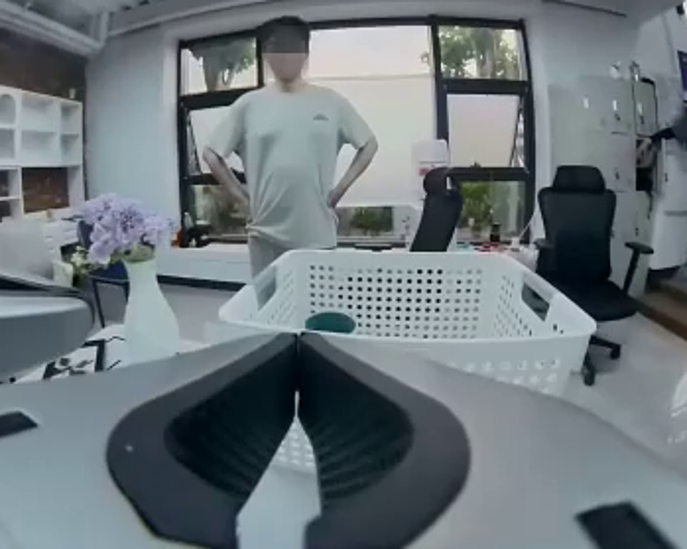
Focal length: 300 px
Q1. which is nearer, the teal cup at x=327, y=323 or the point at x=278, y=185
A1. teal cup at x=327, y=323

Q2. Let me check the distance from the basket at x=434, y=302 to the teal cup at x=327, y=323. [mm] Number only.
A2. 175

Q3. Is the point at x=508, y=99 at a shallower depth than the basket at x=434, y=302? (Y/N)
A3. N

Q4. Range to the point at x=355, y=115? [mm] Number only.
A4. 1112

Q5. Estimate the real-world distance between the point at x=343, y=54 and the point at x=355, y=115. [mm] Number only.
A5. 1794

Q6. Depth of the point at x=343, y=54 from the viewer? [mm] Number only.
A6. 2268

Q7. The point at x=65, y=10 is how far from the camera? [mm] Number only.
A7. 1392

Q8. Verify: the point at x=506, y=376 has smaller depth from the camera than the point at x=209, y=213. (Y/N)
A8. Y

